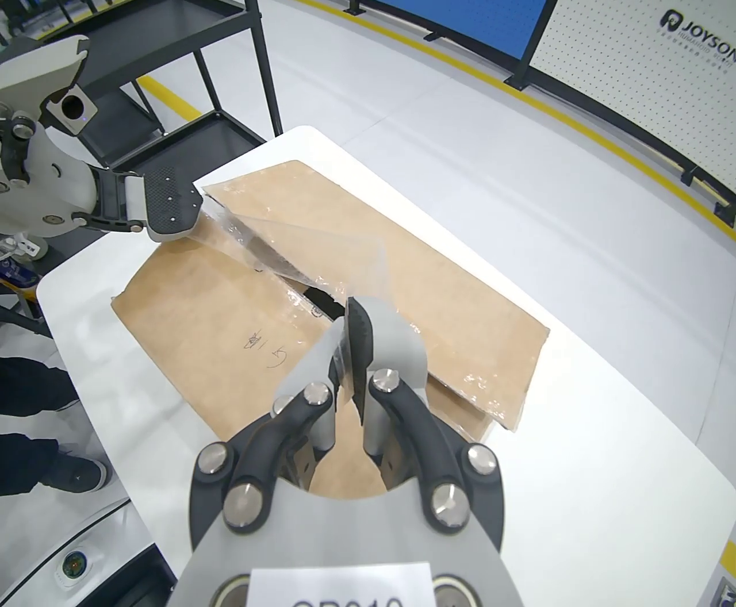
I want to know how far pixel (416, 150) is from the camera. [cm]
148.1 cm.
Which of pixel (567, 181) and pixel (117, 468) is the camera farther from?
Pixel (567, 181).
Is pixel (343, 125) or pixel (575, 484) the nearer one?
Pixel (575, 484).
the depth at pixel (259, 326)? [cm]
21.4 cm.
